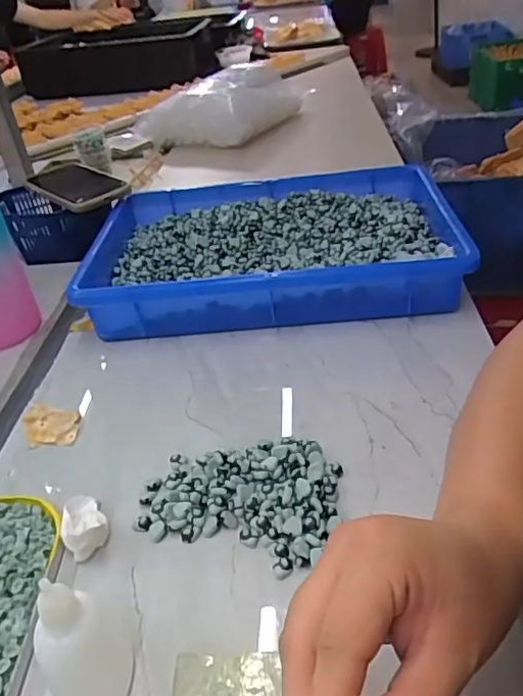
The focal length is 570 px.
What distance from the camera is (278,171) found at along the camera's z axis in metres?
1.134

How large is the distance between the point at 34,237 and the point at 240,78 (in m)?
0.587

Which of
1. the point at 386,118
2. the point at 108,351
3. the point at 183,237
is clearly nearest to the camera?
the point at 108,351

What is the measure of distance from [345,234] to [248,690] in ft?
1.513

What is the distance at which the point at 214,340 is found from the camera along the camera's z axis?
0.543 meters

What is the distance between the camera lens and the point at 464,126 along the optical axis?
4.098ft

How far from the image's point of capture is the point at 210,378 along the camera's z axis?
499 mm

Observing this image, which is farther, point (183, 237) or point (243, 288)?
point (183, 237)

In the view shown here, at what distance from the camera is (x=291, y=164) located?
3.822 feet

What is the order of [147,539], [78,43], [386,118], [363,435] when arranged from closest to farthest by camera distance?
[147,539] → [363,435] → [386,118] → [78,43]

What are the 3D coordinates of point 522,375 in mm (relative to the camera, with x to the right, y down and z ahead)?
(157, 16, 342)

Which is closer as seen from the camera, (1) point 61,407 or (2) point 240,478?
(2) point 240,478

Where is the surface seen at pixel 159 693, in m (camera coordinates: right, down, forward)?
(-0.051, 0.174, 0.299)

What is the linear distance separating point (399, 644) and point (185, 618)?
0.152m

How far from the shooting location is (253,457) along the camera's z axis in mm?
407

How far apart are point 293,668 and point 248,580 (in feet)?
0.462

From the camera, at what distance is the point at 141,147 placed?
1079mm

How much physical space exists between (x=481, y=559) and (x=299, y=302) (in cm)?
32.7

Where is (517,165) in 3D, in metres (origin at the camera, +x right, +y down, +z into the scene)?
(0.553, -0.394, 1.208)

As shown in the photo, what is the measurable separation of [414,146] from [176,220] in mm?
687

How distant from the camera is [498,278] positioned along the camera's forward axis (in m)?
1.020

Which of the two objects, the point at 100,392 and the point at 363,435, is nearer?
the point at 363,435

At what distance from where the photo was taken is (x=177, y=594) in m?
0.340
